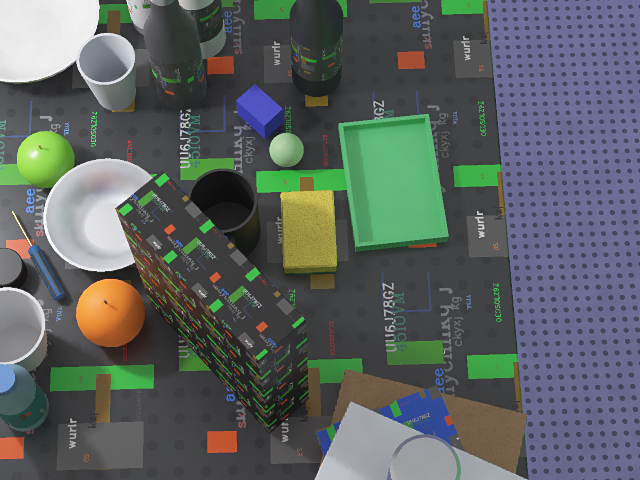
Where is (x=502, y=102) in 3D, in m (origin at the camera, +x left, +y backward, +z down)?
(-0.342, -2.521, -0.258)

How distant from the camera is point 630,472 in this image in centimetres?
227.0

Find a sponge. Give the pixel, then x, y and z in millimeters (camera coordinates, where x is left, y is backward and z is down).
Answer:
(308,232), at (13, -1524, -8)

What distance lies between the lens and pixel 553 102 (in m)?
2.52

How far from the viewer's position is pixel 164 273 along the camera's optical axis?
1284mm

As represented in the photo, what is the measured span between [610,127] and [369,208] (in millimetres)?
1073

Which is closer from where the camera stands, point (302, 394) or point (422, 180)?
point (302, 394)

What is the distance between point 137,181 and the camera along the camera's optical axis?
5.085 feet

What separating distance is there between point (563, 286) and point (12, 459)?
1216 mm

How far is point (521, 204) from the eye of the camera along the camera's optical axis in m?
2.45

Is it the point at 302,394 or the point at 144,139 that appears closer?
the point at 302,394

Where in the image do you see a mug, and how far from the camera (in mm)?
[229,205], 1560 mm

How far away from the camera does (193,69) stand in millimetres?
1533

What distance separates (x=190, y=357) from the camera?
1498 mm

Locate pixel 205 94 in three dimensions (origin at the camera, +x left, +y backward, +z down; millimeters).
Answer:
(137, -1615, -175)

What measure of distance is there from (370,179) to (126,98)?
30.3 cm

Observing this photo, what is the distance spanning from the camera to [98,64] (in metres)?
1.59

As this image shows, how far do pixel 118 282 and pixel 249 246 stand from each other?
155mm
